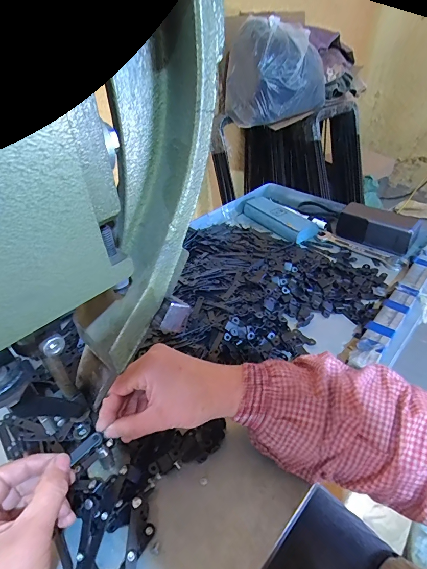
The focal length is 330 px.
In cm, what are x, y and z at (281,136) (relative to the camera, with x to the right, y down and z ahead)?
(30.7, -66.7, 150.1)

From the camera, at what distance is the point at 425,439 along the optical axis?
27.3cm

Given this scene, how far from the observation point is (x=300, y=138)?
1460 millimetres

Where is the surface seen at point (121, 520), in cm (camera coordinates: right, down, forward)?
(-8.0, 20.5, 29.0)

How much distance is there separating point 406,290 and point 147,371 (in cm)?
39.5

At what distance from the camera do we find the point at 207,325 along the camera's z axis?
0.451 meters

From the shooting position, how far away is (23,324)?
6.13 inches

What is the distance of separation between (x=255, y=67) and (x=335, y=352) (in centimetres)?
113.2

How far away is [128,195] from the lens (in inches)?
7.91

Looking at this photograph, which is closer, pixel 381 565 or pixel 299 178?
pixel 381 565

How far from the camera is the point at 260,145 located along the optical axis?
1.602 m

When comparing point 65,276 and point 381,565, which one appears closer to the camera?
point 65,276

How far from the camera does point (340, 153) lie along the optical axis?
1.680 m

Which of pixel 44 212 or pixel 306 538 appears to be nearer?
pixel 44 212

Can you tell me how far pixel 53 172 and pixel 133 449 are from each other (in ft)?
0.947

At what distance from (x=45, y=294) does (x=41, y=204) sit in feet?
0.143

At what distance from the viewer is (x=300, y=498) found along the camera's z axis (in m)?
0.303

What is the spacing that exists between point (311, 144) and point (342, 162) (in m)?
0.344

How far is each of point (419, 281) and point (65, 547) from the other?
53.2 cm

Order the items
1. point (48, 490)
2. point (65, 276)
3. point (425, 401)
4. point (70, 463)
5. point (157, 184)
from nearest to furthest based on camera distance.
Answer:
point (65, 276)
point (157, 184)
point (48, 490)
point (70, 463)
point (425, 401)

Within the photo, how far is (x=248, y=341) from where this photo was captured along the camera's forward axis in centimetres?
43.0

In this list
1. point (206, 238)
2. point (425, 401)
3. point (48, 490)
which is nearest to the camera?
point (48, 490)

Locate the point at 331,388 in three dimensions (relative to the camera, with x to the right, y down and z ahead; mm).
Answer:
(106, 94, 299)
